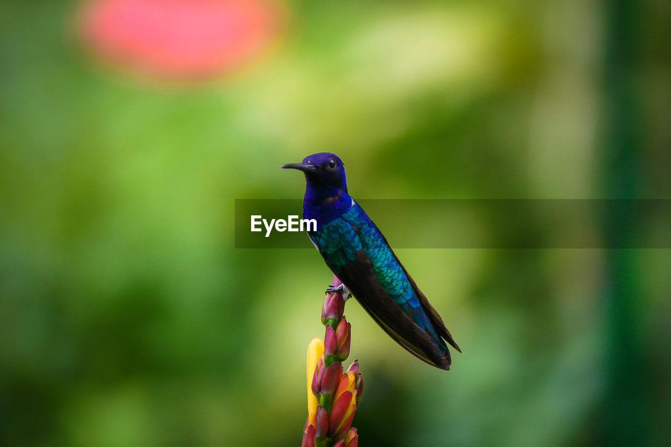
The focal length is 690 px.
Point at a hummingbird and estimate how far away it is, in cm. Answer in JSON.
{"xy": [369, 263], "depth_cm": 27.8}
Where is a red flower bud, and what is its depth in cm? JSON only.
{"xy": [339, 412], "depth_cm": 21.5}
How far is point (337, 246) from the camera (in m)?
0.28
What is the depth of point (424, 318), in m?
0.27
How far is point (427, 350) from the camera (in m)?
0.26
